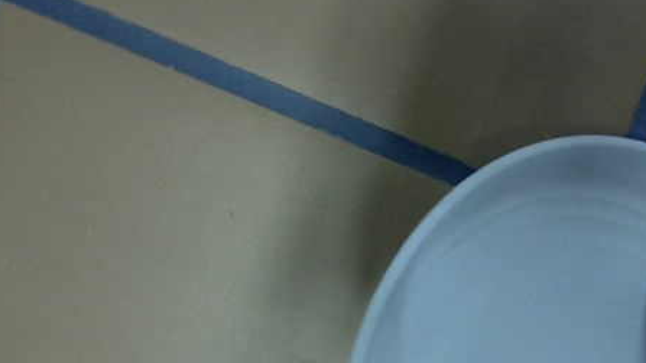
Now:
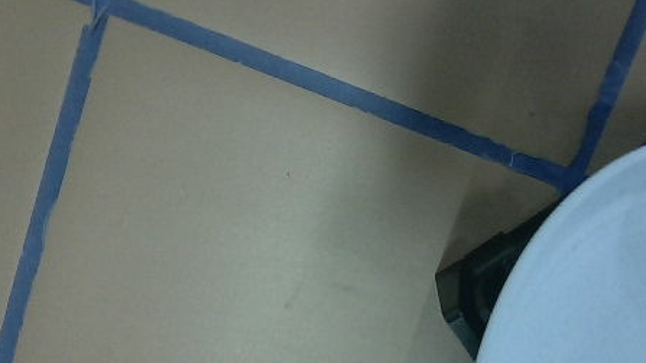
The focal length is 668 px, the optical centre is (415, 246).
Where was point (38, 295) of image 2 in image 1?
out of view
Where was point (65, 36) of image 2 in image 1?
out of view
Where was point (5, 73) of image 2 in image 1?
out of view
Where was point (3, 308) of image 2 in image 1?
out of view
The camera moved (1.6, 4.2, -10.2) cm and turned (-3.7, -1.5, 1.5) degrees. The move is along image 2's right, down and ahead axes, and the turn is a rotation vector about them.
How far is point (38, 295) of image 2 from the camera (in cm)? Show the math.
In image 1: out of view, so can't triangulate
Estimated depth ~ 36.4 cm
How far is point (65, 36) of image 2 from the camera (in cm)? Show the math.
In image 1: out of view, so can't triangulate
Estimated depth ~ 33.8 cm
